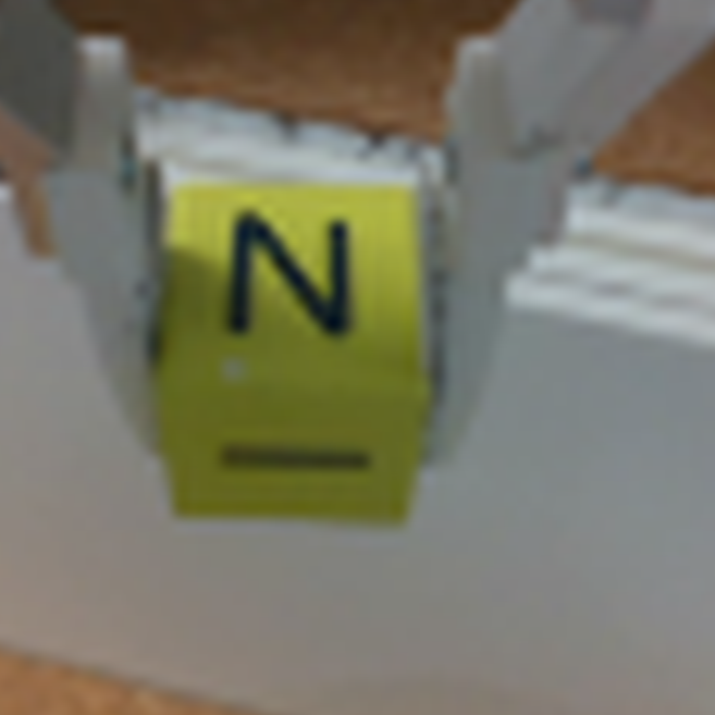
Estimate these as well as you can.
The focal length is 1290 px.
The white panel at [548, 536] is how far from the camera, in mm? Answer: 407mm
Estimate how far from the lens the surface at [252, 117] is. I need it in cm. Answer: 39.4cm
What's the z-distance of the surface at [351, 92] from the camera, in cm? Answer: 39.4cm
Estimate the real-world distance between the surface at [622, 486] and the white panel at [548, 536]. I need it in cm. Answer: 3.4cm
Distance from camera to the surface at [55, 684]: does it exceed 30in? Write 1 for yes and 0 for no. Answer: 0
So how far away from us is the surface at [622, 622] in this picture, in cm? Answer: 42.8cm
